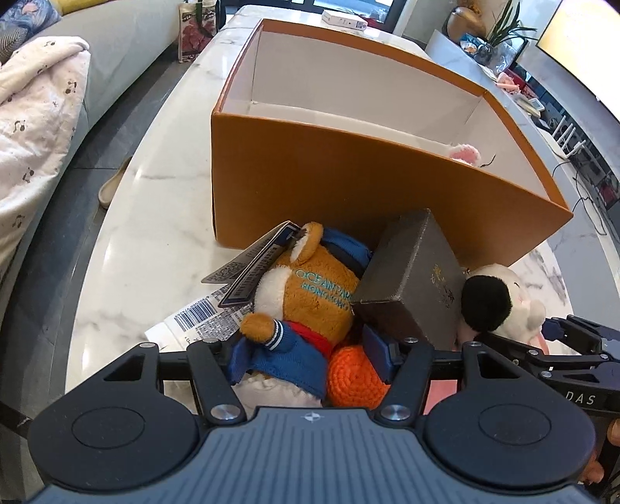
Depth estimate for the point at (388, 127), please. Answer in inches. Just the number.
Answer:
13.3
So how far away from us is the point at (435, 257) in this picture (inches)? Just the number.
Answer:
5.8
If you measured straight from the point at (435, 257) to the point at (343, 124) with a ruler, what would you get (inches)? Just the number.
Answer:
9.2
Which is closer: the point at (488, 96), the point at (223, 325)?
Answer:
point at (223, 325)
